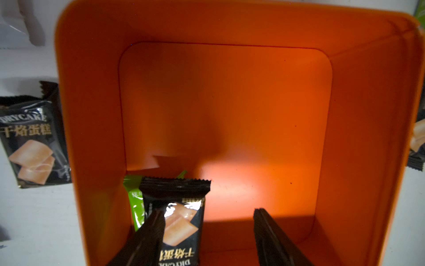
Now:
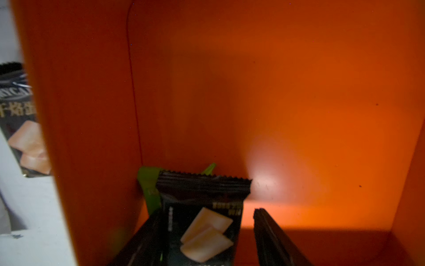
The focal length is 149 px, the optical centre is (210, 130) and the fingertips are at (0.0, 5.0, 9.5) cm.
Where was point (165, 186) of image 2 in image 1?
[146, 188]
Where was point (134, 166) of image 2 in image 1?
[120, 175]
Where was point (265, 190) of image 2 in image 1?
[225, 189]
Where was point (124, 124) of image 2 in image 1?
[114, 143]
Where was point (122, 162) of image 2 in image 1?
[112, 171]
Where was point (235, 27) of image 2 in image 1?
[199, 72]
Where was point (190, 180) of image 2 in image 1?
[165, 183]
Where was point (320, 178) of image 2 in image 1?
[263, 179]
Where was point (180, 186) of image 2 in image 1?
[158, 187]
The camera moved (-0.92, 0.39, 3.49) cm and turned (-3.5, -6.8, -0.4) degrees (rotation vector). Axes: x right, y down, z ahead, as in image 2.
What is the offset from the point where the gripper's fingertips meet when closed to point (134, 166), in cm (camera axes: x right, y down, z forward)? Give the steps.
Match in image 1: (120, 175)
Lens distortion: small
Without the rotation = (120, 175) rotated by (3.5, 6.8, 0.4) degrees = (144, 162)
Parallax in x = 144 − 134 = 10 px
Pixels from centre = 144 − 210 = -66 px
Depth = (focal length × move right − pixels from centre × move ahead) / parallax = (149 × (-0.92) − (-66) × 3.49) / 10 = (-137.08 − (-230.34)) / 10 = 93.26 / 10 = 9.3 cm
Right of the camera ≈ -4.7 cm
Down from the camera ≈ 2.1 cm
Offset = (right, down, depth) − fingertips = (-4.7, 2.1, 9.3) − (0.0, 5.0, 9.5) = (-4.7, -2.9, -0.2) cm
Between the fingers? no
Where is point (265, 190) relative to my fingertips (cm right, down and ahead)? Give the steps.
Match in image 1: (225, 189)
Lens distortion: small
Without the rotation = (225, 189) rotated by (3.5, 6.8, 0.4) degrees = (242, 180)
Parallax in x = 242 − 265 = -23 px
Pixels from centre = 242 − 210 = 32 px
Depth = (focal length × move right − pixels from centre × move ahead) / parallax = (149 × (-0.92) − 32 × 3.49) / (-23) = (-137.08 − 111.68) / (-23) = -248.76 / (-23) = 10.8 cm
Right of the camera ≈ 4.0 cm
Down from the camera ≈ 4.1 cm
Offset = (right, down, depth) − fingertips = (4.0, 4.1, 10.8) − (0.0, 5.0, 9.5) = (4.0, -0.9, 1.3) cm
Between the fingers? no
